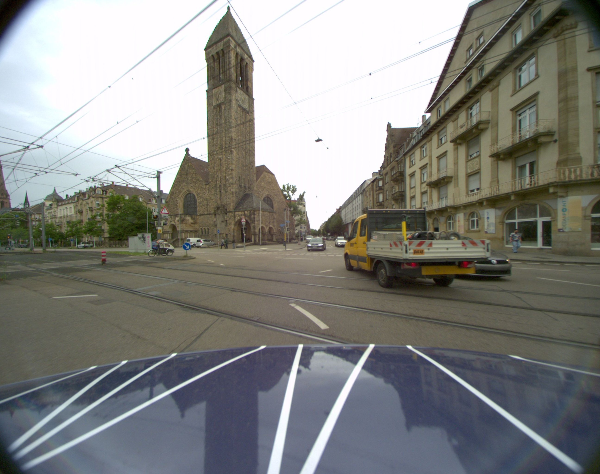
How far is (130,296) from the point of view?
241 inches

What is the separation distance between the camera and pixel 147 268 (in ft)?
38.6

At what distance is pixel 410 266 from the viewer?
4.57 metres

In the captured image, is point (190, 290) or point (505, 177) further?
point (505, 177)

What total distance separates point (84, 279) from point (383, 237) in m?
11.8

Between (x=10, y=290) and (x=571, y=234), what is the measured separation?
27.8 meters

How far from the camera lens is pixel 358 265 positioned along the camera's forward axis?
7392 millimetres

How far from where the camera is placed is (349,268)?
885cm

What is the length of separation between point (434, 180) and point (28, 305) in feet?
114

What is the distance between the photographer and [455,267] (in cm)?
465

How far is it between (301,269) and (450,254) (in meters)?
6.90

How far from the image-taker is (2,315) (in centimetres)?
479

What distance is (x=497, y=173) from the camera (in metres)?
18.4

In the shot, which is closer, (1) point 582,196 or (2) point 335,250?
(1) point 582,196

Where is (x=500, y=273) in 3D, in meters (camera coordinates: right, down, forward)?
(6.03, 1.04, 6.36)

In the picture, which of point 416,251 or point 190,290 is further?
point 190,290

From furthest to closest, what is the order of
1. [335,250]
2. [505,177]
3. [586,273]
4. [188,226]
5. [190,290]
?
[188,226] → [335,250] → [505,177] → [586,273] → [190,290]

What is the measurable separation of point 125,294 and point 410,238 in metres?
8.63

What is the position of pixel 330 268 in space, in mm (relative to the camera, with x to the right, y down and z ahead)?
(1536, 1490, 10949)

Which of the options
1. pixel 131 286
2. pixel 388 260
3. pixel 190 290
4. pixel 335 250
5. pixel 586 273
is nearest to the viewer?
pixel 388 260

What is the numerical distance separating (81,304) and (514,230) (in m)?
28.1

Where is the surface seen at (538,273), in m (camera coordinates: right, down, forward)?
(9.98, 1.46, 8.87)

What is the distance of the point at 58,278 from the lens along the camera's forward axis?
30.3 feet
